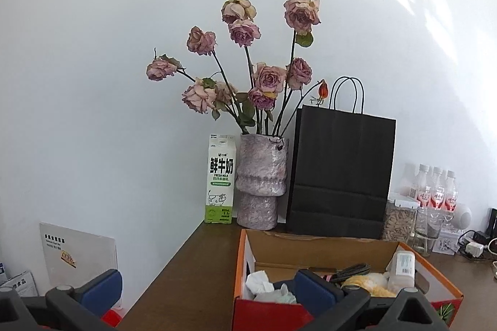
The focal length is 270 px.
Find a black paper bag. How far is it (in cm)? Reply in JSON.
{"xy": [342, 151], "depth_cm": 60.3}
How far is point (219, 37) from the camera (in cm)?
69.7
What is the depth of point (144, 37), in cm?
74.7
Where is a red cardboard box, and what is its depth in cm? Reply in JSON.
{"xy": [261, 324], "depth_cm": 27.3}
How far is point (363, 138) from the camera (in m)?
0.578
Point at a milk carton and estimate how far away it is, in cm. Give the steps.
Pixel: (221, 146)
Edges: (218, 222), (222, 135)
Apparent size = √((222 − 218)² + (222 − 135)²) = 87 px
Physical size ≈ 23.3 cm
Distance from the camera = focal length × physical size ÷ apparent size = 270 × 23.3 ÷ 87 = 72.3 cm
